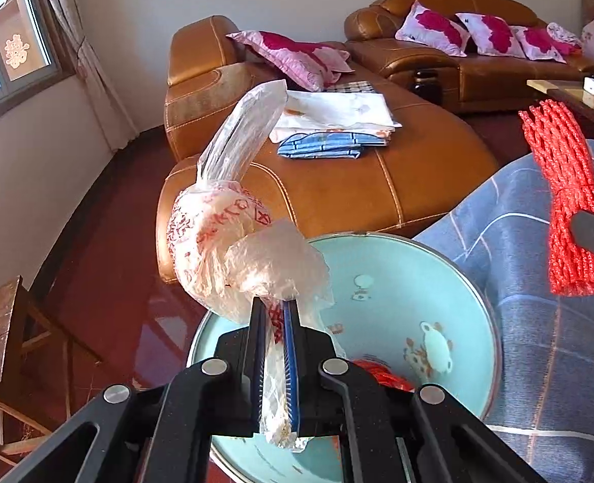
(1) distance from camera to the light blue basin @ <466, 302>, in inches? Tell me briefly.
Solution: The distance from the camera to the light blue basin @ <466, 302> is 8.5 inches.
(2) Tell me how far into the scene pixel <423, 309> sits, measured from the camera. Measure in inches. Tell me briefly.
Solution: Pixel <423, 309> sits 10.9 inches from the camera.
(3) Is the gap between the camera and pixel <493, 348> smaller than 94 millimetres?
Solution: no
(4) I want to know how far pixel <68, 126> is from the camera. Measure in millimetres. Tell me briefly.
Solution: The camera sees pixel <68, 126> at a depth of 1542 millimetres.
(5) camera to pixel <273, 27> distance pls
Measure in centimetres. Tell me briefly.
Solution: In this image, the depth of pixel <273, 27> is roughly 199.7 centimetres.
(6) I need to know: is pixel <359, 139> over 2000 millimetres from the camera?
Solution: no
